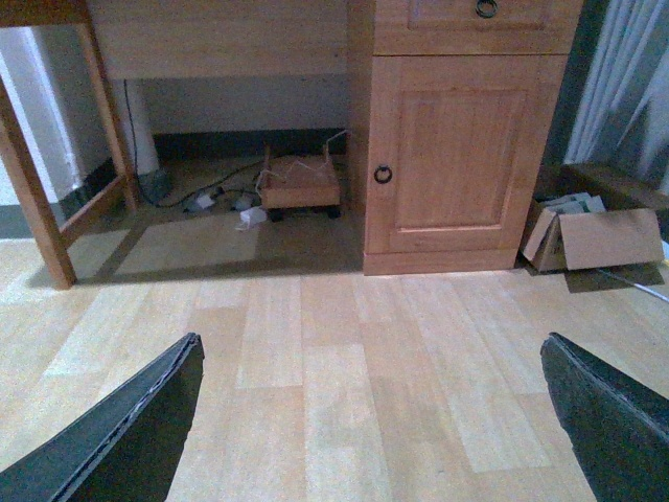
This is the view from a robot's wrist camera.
* **the spot at pixel (558, 412) depth (from camera):** 9 cm.
* **lens-to-spot at pixel (268, 310) distance:** 98 cm.
* **farther-by the spot at pixel (527, 197) vs the spot at pixel (373, 425):** 31 cm.
* **distance between the spot at pixel (558, 412) and the spot at pixel (268, 310):** 91 cm.
